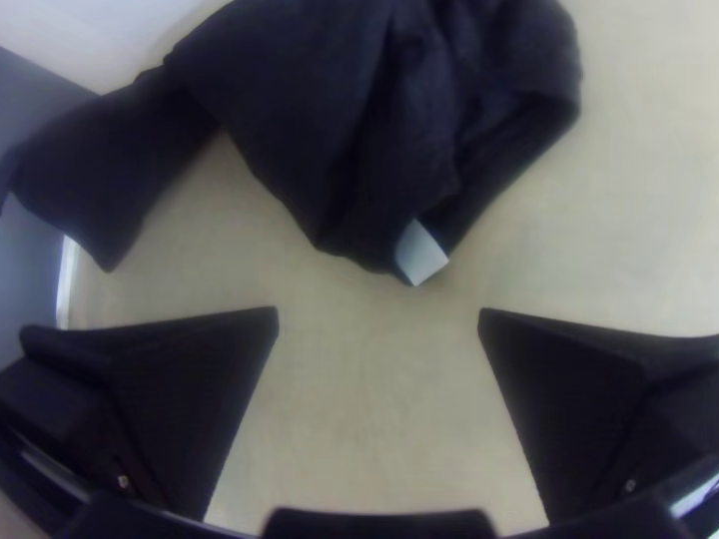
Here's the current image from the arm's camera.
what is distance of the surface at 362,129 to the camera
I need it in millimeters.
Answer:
Approx. 128 millimeters.
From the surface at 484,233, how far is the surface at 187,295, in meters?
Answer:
Approx. 0.212 meters.
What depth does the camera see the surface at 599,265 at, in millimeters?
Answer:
Approx. 102 millimeters.
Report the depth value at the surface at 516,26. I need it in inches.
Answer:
Approx. 3.9 inches.
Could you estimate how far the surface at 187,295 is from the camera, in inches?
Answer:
Approx. 9.3 inches.
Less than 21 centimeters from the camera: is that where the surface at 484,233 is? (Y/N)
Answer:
Y.
